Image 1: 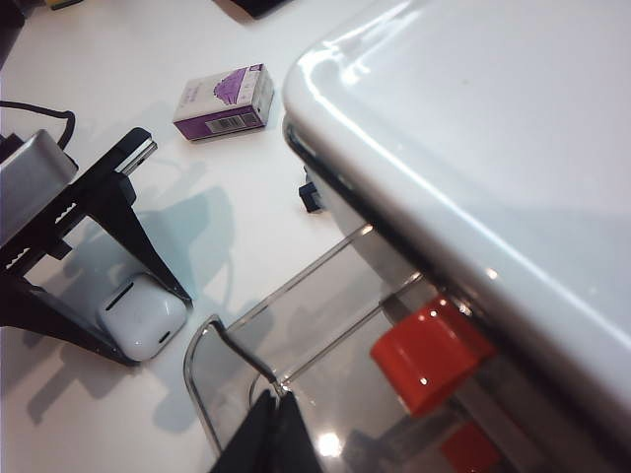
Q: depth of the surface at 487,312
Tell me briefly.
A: I'd say 2.7 inches.
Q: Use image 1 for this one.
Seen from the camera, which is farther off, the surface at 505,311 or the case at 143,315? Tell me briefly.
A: The case at 143,315, it's more distant.
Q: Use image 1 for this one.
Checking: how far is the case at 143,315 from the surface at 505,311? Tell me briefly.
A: About 9.6 inches, straight-line.
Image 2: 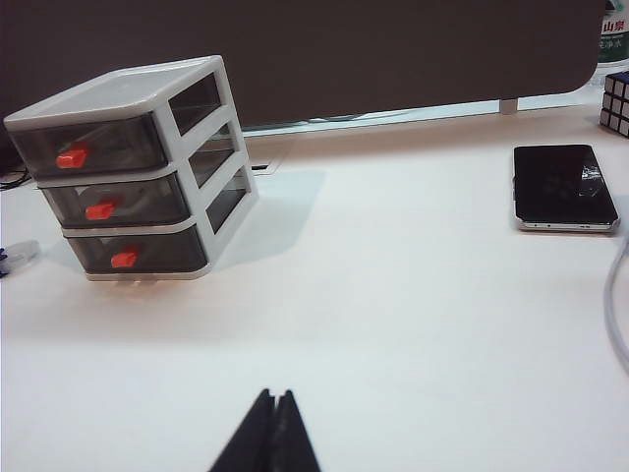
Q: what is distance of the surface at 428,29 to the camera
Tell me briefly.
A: The surface at 428,29 sits about 22.1 inches away.
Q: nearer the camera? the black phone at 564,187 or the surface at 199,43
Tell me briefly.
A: The closer one is the black phone at 564,187.
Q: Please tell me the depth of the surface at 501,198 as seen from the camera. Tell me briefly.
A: Close to 17.0 inches.
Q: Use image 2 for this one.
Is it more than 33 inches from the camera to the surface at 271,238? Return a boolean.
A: False
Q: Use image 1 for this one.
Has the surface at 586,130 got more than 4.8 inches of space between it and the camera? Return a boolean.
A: False
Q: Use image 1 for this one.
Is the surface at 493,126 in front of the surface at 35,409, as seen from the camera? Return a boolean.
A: True
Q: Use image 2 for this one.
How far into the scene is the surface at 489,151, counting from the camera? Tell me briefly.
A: Looks like 20.6 inches.
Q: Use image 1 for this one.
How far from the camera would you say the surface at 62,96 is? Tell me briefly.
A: The surface at 62,96 sits about 21.4 inches away.
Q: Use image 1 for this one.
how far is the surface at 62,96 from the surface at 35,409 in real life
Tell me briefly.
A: 16.0 inches or so.
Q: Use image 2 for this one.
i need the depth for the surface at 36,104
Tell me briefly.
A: I'd say 15.0 inches.
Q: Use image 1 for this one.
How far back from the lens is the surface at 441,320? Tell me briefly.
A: Around 3.5 inches.
